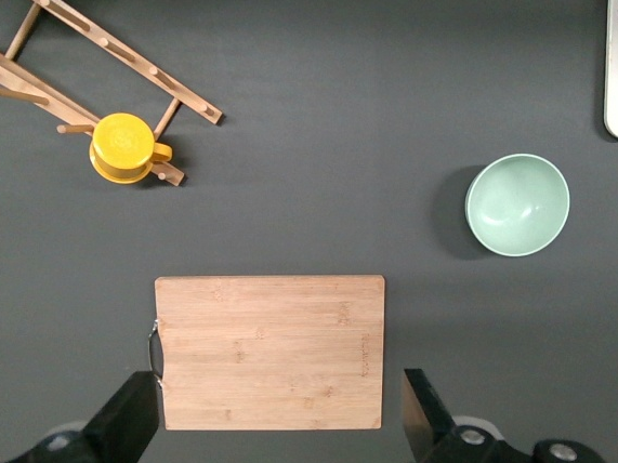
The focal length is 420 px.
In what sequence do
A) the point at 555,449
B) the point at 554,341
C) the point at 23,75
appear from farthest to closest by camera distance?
the point at 554,341 > the point at 23,75 > the point at 555,449

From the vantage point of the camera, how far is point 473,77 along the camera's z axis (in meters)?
0.577

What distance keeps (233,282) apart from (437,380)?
344mm

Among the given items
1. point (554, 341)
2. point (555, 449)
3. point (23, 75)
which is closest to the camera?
point (555, 449)

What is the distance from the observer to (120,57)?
0.533 m

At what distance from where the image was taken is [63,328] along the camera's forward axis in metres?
0.623

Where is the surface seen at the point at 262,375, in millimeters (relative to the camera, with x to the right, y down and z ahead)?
(-70, 216, 622)

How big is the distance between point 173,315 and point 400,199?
37.0 cm

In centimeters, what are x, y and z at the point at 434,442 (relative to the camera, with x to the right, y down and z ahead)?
(3.4, 5.7, 11.2)

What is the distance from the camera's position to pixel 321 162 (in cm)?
59.2

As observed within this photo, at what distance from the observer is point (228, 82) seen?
0.576 meters

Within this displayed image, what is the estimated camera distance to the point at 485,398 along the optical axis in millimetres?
641

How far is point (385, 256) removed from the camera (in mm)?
610

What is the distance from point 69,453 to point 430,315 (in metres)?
0.580

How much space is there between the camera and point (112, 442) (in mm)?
115

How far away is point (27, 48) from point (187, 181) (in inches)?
10.90

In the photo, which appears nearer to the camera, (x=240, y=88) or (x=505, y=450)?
(x=505, y=450)

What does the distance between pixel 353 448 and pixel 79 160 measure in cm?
59.5

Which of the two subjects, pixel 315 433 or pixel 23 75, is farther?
pixel 315 433

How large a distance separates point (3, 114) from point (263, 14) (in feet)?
1.267

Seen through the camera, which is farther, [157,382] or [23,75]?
[157,382]

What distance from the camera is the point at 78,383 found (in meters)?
0.635

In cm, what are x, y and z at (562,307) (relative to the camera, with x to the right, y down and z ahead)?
(37.8, 11.4, 62.2)
